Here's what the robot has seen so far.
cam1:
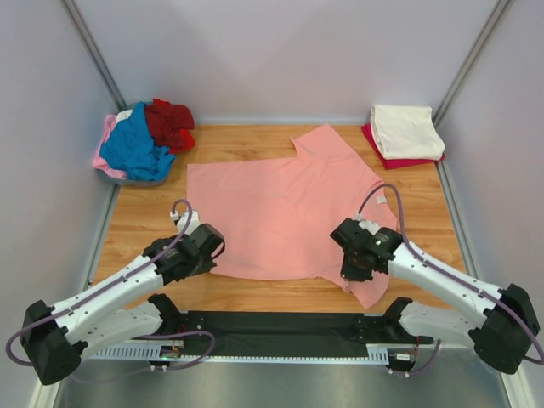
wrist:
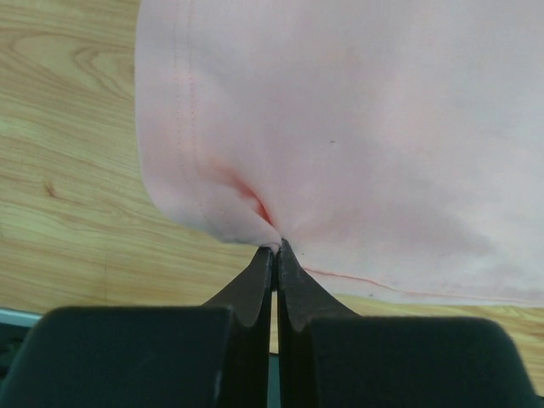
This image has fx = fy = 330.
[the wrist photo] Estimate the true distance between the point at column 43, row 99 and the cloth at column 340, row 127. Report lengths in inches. 6.7 inches.
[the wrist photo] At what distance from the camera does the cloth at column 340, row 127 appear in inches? 7.8 inches.
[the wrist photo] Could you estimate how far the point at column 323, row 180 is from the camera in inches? 8.1 inches.
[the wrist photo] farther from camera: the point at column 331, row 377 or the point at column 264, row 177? The point at column 264, row 177.
